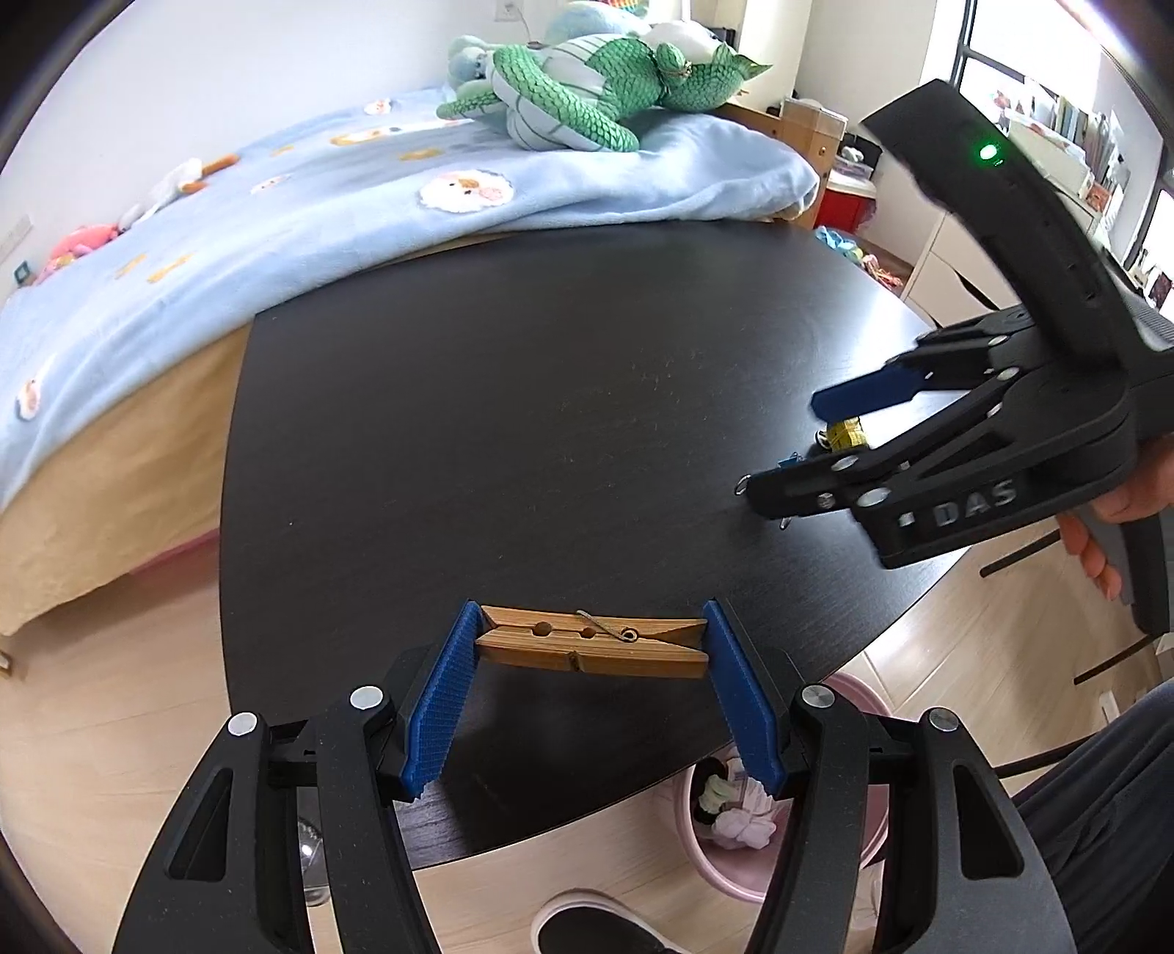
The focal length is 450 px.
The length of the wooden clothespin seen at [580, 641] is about 5.5 cm.
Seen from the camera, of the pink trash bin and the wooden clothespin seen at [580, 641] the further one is the pink trash bin.
